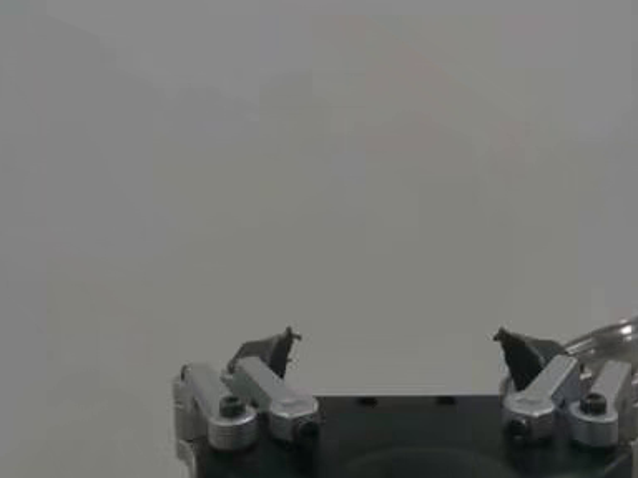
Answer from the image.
please estimate depth for point (x=35, y=453)
No need to be exact.
Roughly 0.59 metres from the viewpoint.
Guess how far point (x=472, y=287) is from the lens. No need to be exact.
Looks like 0.64 metres.
How far does the camera sit from point (x=549, y=14)? No need to be exact.
It's 0.63 metres away.
What's the depth to point (x=60, y=196)? No need to be exact.
About 0.58 metres from the camera.
Checking: how far is point (x=231, y=12) from my camera right now? No need to be exact.
Roughly 0.59 metres.
How far does point (x=206, y=123) lie from the point of view of this shot? No need to be exact.
Looks like 0.59 metres.
